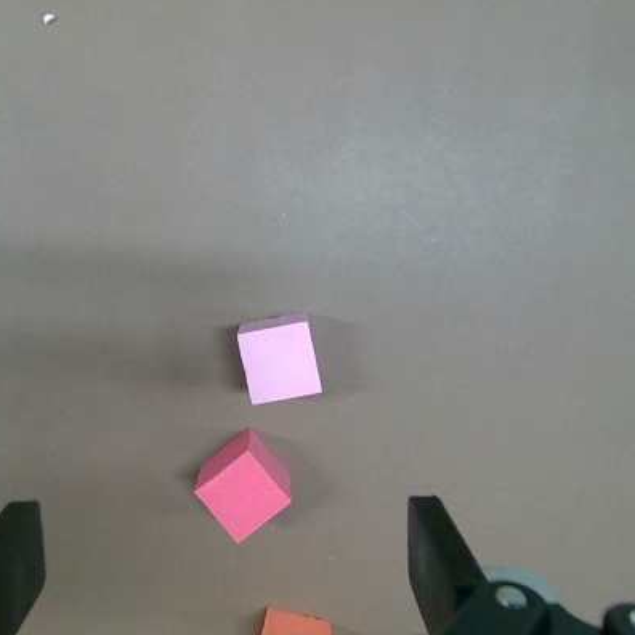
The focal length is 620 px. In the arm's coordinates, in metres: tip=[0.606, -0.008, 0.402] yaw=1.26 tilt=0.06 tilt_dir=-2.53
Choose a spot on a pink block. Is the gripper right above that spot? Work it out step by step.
Pink block: at (276, 350)
Spot straight below the gripper: (272, 309)
Error right in the image ≈ 0.004 m
Error up in the image ≈ -0.027 m
Image right, in the arm's axes = (cos(yaw), sin(yaw)) = (cos(1.26), sin(1.26)) = (0.306, 0.952)
Image up, in the arm's axes = (-sin(yaw), cos(yaw)) = (-0.952, 0.306)
Move = error right × image right + error up × image up = 0.004 × (0.306, 0.952) + (-0.027) × (-0.952, 0.306) = (0.027, -0.004) m
Target = tip + move = (0.606, -0.008) + (0.027, -0.004) = (0.633, -0.012) m
Length of the move = √(0.027² + (-0.004)²) = 0.027 m
Lined up (within 0.02 m)? 0.027 ≥ 0.02, so no
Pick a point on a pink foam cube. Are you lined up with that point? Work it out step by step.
Pink foam cube: at (244, 481)
Spot straight below the gripper: (272, 309)
Error right in the image ≈ -0.024 m
Error up in the image ≈ -0.138 m
Image right, in the arm's axes = (cos(yaw), sin(yaw)) = (cos(1.26), sin(1.26)) = (0.306, 0.952)
Image up, in the arm's axes = (-sin(yaw), cos(yaw)) = (-0.952, 0.306)
Move = error right × image right + error up × image up = -0.024 × (0.306, 0.952) + (-0.138) × (-0.952, 0.306) = (0.124, -0.065) m
Target = tip + move = (0.606, -0.008) + (0.124, -0.065) = (0.730, -0.073) m
Length of the move = √(0.124² + (-0.065)²) = 0.140 m
Lined up (within 0.02 m)? 0.140 ≥ 0.02, so no
